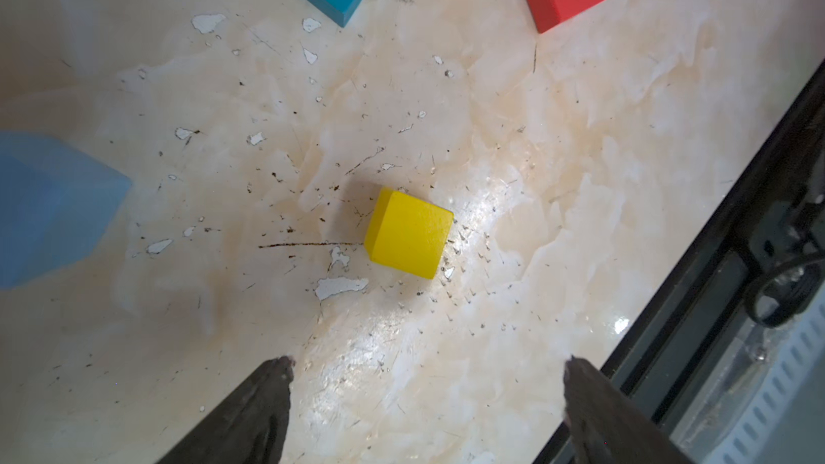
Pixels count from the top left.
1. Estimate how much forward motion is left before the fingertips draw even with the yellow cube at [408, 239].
Around 0.038 meters to go.
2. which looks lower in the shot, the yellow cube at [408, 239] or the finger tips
The finger tips are lower in the shot.
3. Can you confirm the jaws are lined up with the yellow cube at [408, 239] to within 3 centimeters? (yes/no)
Yes.
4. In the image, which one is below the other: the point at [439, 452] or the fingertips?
In the image, the point at [439, 452] is below the fingertips.
